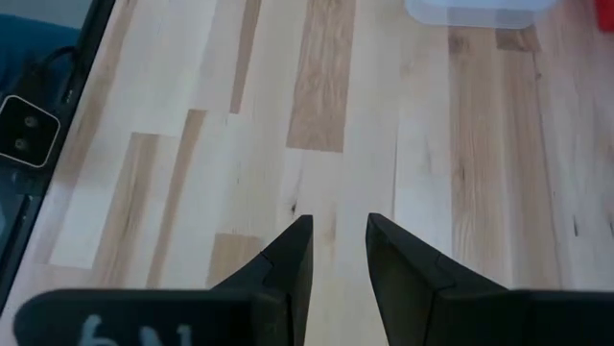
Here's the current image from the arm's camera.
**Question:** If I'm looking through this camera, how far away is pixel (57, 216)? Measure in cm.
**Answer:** approximately 24.9 cm

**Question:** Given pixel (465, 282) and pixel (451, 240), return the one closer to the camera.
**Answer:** pixel (465, 282)

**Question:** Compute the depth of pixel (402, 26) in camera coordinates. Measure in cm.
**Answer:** approximately 29.6 cm

